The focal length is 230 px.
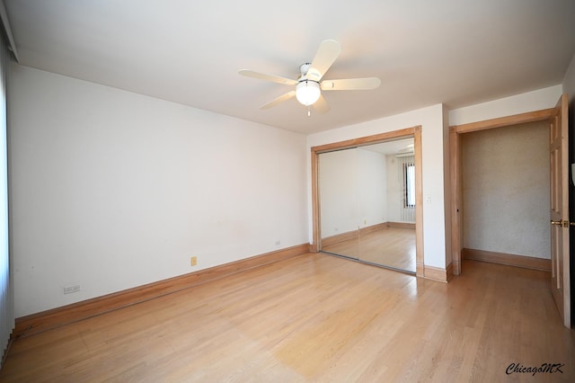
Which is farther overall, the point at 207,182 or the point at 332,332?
the point at 207,182

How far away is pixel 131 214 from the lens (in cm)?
275

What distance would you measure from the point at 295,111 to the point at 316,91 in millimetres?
1546

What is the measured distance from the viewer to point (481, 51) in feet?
6.58

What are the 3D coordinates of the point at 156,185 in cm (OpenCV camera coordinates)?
(-165, -7, 295)

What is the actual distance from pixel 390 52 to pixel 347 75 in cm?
46

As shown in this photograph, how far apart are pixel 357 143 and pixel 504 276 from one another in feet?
9.50

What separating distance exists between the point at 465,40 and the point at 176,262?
12.4 feet

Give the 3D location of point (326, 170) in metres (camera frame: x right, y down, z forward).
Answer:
(0.83, -0.45, 4.93)

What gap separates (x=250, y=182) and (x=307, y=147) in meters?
1.71

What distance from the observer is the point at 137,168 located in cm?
280

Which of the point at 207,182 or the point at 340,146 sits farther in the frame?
the point at 340,146

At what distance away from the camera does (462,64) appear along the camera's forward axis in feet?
7.21

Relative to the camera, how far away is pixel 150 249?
2881 millimetres

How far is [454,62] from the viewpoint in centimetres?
216

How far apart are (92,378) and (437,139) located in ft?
14.2

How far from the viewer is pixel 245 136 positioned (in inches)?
153

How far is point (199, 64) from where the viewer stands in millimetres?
2141

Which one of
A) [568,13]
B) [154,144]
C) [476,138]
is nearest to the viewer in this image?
[568,13]

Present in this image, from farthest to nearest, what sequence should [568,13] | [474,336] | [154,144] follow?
1. [154,144]
2. [474,336]
3. [568,13]

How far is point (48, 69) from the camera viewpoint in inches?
88.4

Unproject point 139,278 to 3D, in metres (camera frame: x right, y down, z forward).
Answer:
(-1.76, 1.04, 2.79)

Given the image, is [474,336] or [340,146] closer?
[474,336]
